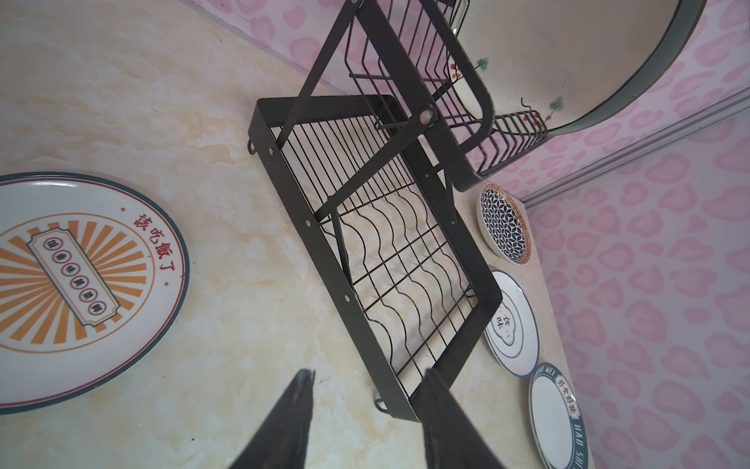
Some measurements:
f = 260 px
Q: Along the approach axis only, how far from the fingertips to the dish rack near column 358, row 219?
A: Approximately 0.329 m
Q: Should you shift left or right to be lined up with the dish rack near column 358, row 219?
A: Left
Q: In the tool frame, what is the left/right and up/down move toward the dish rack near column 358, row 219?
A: Left by 0.013 m; down by 0.085 m
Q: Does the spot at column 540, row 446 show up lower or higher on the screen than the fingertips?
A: Lower
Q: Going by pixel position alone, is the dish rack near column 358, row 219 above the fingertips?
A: Yes
